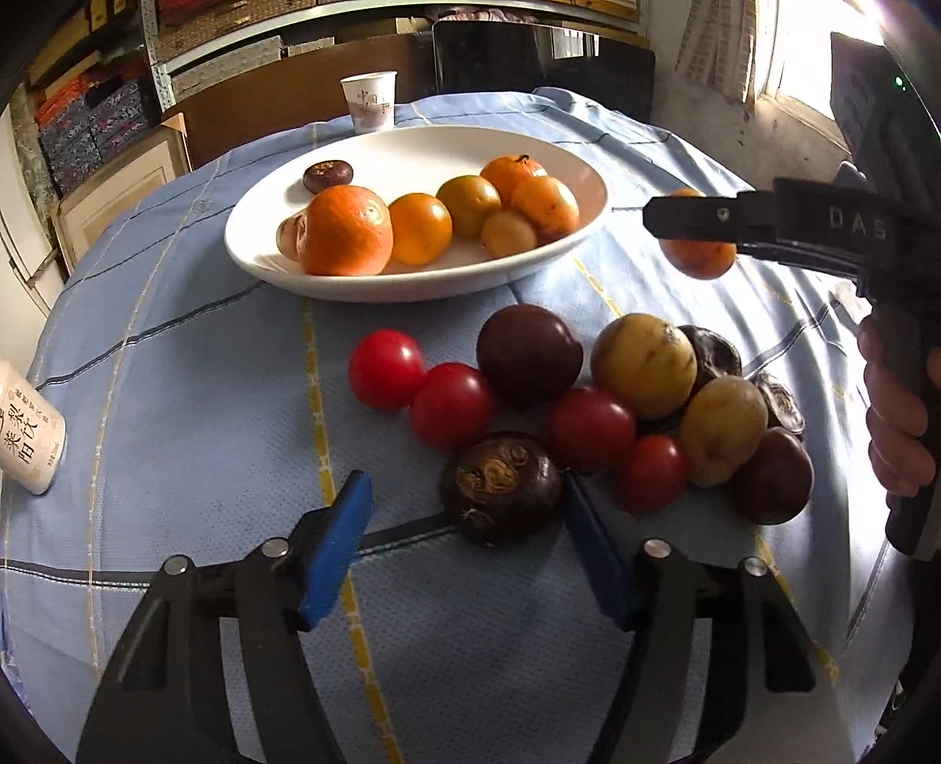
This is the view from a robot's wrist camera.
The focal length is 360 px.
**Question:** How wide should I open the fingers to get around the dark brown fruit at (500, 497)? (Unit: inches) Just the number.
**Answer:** 1.5

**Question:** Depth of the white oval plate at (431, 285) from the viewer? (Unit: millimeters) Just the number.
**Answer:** 140

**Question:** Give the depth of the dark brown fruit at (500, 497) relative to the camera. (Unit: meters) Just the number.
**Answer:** 0.106

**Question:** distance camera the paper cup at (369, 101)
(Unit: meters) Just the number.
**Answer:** 0.337

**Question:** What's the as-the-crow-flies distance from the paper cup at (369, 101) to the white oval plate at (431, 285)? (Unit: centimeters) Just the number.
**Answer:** 38.8

